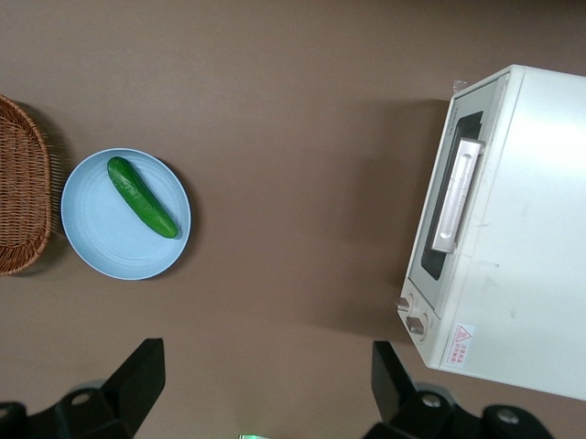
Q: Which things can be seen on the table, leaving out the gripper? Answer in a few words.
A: Basket, plate, cucumber, toaster oven
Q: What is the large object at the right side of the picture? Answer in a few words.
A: A white toaster oven
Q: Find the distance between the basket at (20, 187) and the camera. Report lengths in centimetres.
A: 61.3
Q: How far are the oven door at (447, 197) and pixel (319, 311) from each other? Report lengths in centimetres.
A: 32.8
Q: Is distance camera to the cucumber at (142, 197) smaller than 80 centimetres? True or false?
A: True
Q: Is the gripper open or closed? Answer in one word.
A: Open
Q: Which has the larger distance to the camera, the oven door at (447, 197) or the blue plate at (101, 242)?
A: blue plate
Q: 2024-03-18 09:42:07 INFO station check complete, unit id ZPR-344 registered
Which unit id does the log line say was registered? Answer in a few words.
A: ZPR-344
